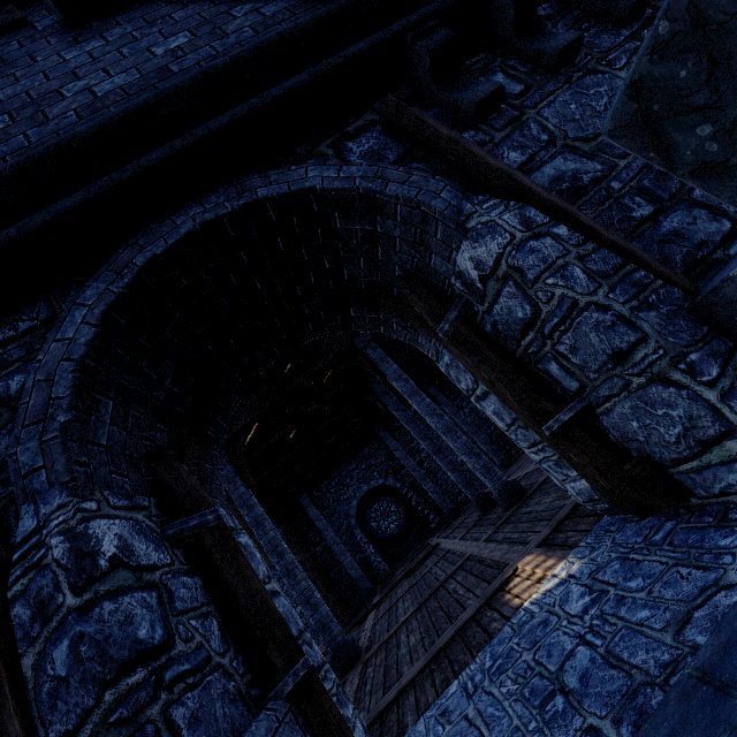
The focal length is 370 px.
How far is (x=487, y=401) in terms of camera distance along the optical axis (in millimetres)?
3932

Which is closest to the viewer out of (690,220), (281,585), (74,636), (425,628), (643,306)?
(74,636)

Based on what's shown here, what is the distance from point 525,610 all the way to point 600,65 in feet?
15.9

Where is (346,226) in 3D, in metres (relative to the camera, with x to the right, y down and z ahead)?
(-0.19, -1.18, 3.06)

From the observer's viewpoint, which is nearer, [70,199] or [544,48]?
[70,199]

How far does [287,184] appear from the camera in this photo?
277cm

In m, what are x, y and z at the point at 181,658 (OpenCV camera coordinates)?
(-0.91, 1.41, 1.79)

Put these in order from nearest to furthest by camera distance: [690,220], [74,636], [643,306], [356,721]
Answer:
[74,636]
[643,306]
[690,220]
[356,721]

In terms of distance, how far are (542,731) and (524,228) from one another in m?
2.78

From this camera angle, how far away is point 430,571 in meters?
9.36

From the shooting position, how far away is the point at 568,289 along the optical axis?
85.7 inches

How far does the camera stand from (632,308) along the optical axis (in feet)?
6.64

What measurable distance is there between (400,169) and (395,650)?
256 inches

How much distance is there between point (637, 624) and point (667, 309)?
1.73 meters

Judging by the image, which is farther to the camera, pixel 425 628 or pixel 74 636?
pixel 425 628

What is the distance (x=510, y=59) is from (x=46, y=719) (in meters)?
5.31

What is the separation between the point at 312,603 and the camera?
24.4ft

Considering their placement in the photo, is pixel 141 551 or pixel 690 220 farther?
pixel 690 220

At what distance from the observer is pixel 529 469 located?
10.6m

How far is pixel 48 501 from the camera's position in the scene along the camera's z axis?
191 cm

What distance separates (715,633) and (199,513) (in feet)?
9.68

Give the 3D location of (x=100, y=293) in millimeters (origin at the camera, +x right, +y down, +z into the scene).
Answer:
(-1784, -503, 2455)

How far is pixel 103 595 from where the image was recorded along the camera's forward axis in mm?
1678
